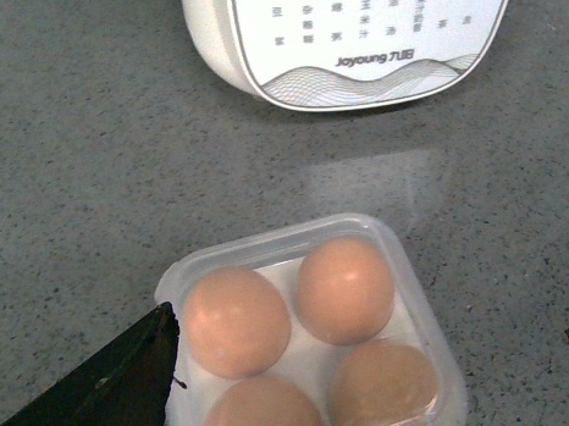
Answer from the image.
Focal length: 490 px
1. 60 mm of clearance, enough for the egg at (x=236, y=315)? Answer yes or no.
yes
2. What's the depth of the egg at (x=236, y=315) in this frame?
around 173 mm
